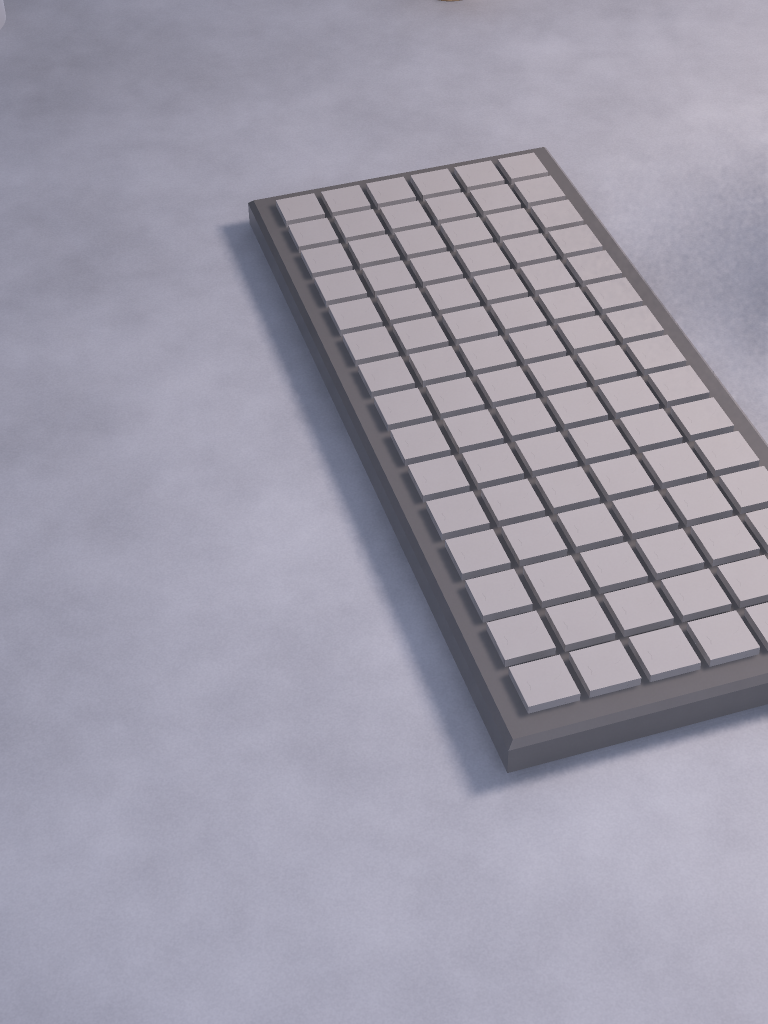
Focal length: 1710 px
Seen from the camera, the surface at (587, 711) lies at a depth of 0.491 m.
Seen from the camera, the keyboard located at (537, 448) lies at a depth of 0.572 m.
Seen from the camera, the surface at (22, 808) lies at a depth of 0.487 m.
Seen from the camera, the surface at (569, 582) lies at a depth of 0.526 m.
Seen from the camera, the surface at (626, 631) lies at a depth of 0.511 m.
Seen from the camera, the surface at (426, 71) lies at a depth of 0.798 m.
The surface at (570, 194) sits 0.692 m from the camera.
